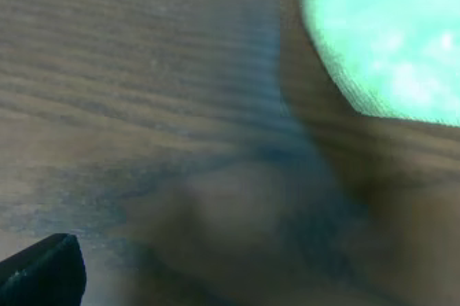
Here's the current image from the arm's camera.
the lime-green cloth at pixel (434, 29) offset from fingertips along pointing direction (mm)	150
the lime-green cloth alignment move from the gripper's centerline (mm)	78 right, 5 up
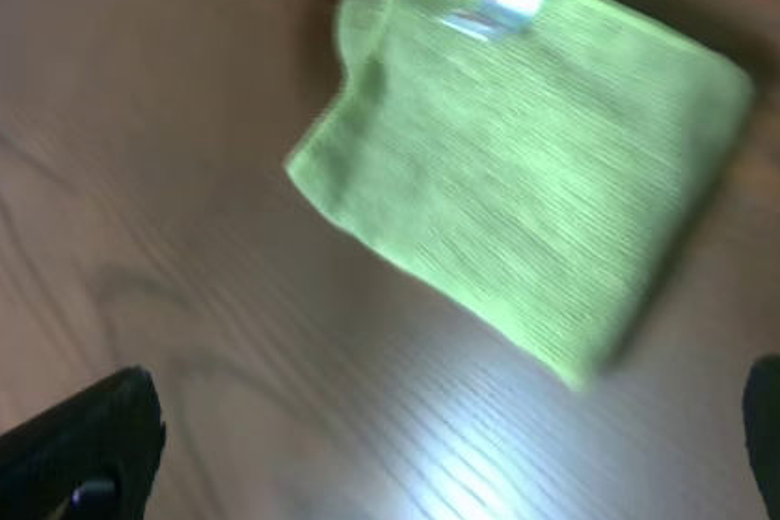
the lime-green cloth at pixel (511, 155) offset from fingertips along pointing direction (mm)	133
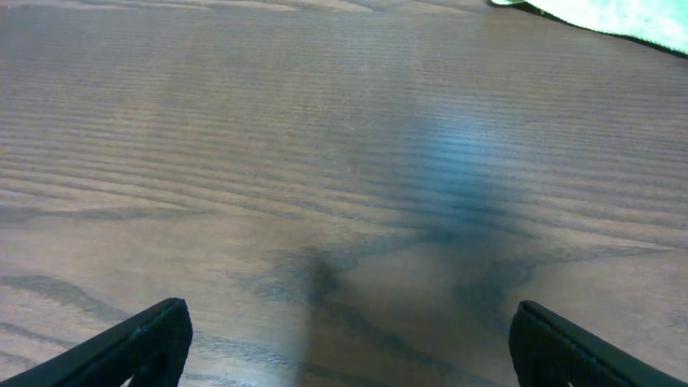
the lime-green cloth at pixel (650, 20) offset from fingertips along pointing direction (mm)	203
